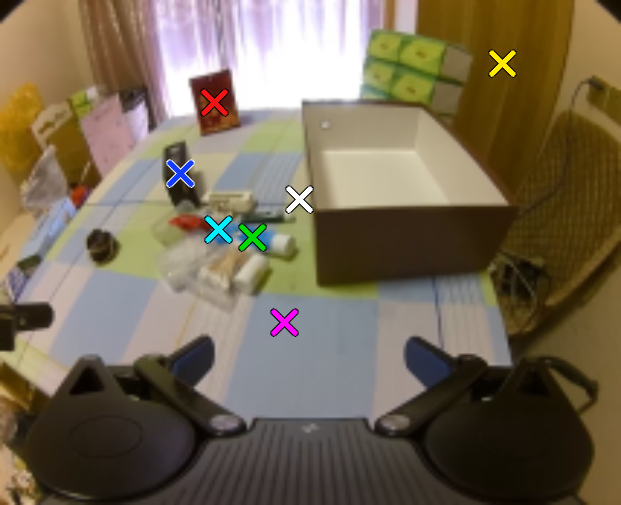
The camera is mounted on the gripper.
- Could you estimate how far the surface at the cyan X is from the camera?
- 43 centimeters
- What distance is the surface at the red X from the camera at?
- 59 centimeters
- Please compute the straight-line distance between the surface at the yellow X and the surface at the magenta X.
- 87 centimeters
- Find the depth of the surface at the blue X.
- 41 centimeters
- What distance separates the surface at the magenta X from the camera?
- 32 centimeters
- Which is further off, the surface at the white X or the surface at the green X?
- The surface at the white X
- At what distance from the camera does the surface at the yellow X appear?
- 52 centimeters
